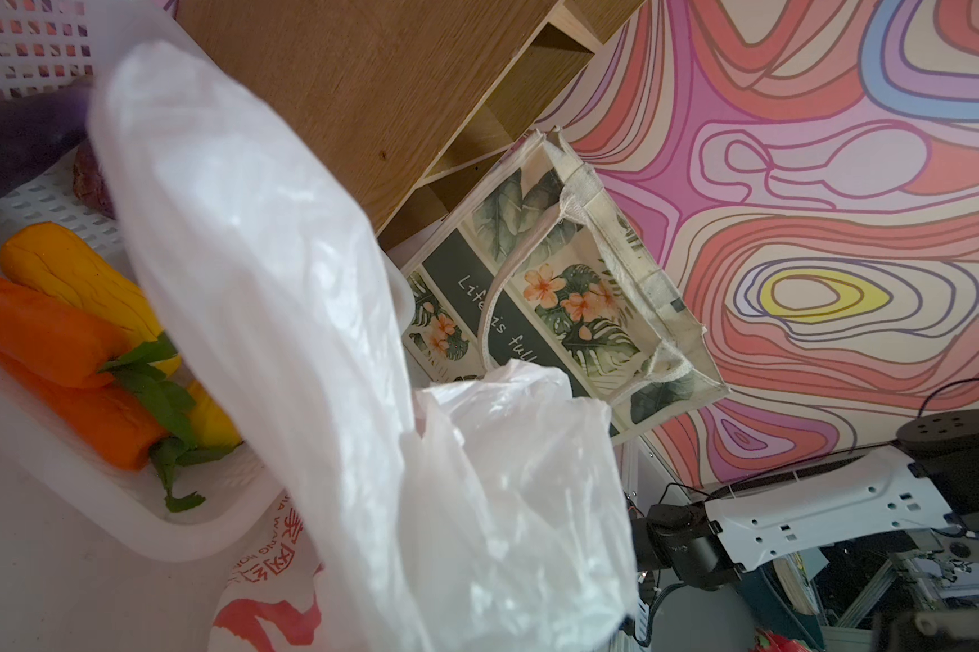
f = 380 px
Given that the white plastic bag near 470,525 won't move, must the carrot near 62,343 go left or right to reach it?
Right
Going sideways, which direction moves the gripper toward the eggplant near 6,139: right or left?
Left
In a straight line, is the white basket near 47,29 within 7.6 inches of where the gripper's fingertips are? Reply YES or NO.
NO
If the white plastic bag near 470,525 stays put, does the white basket near 47,29 need a nudge closer to the camera or farther from the camera to meet it?
Closer
